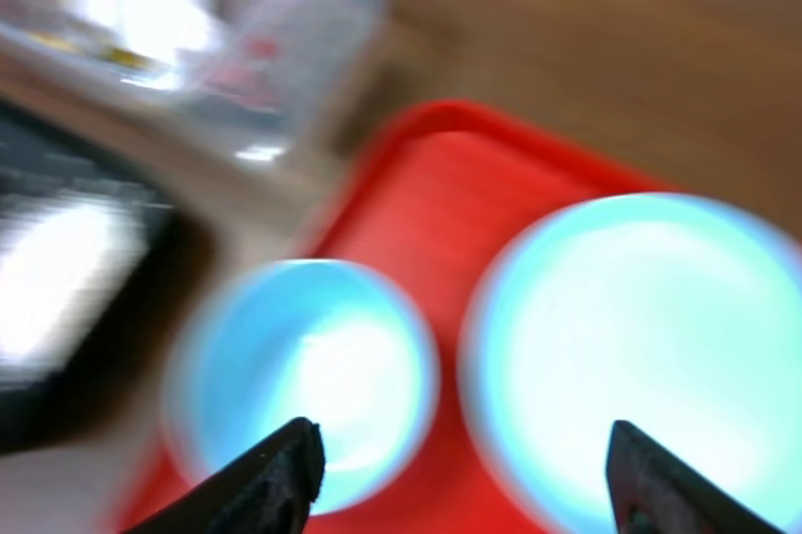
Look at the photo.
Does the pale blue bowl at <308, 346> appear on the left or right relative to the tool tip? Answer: Left, judging by the image.
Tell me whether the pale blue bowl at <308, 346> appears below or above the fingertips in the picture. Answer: In the picture, the pale blue bowl at <308, 346> is above the fingertips.
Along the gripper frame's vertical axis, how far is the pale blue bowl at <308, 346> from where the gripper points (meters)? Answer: The gripper should go 0.084 metres down.
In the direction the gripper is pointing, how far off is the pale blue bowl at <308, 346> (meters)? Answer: About 0.157 metres along the axis.
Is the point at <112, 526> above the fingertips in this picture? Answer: No.
